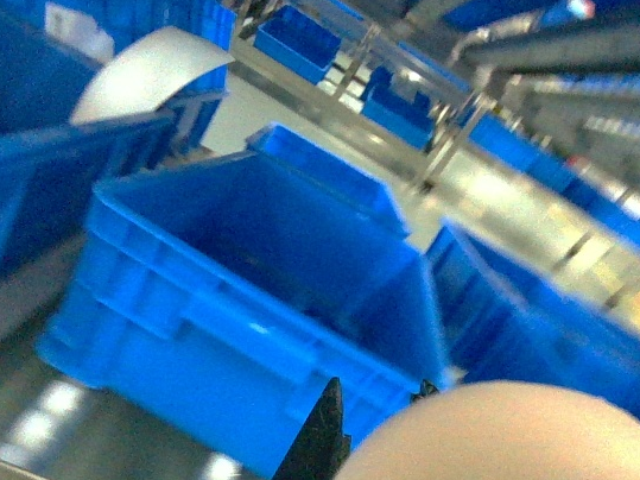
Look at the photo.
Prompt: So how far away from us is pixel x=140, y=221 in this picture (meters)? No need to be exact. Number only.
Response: 0.35

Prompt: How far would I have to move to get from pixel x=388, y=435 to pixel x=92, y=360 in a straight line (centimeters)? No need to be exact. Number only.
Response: 38

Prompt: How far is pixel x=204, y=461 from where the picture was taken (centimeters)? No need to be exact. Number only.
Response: 40

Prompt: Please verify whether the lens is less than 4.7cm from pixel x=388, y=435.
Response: no

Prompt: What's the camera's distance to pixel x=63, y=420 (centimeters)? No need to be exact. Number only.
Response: 38

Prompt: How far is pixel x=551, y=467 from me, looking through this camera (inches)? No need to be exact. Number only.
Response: 3

